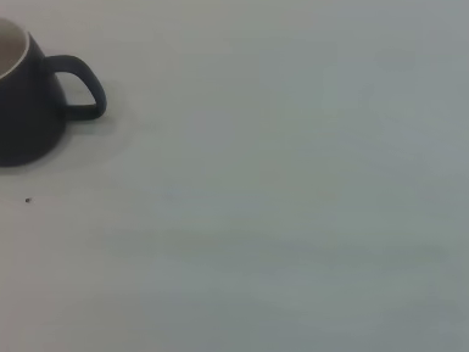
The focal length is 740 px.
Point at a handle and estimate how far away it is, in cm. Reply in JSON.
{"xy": [71, 65], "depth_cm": 56.8}
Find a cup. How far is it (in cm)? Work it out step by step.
Position in the image: (9, 110)
Opposite edges: (27, 32), (27, 162)
Apparent span = 162 - 32 = 130 px
True span ~ 10.3 cm
Distance = focal length * true span / apparent span = 740 * 10.3 / 130 = 58.6 cm
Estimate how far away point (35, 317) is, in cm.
52.3
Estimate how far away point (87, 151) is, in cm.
60.2
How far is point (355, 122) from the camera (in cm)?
61.9
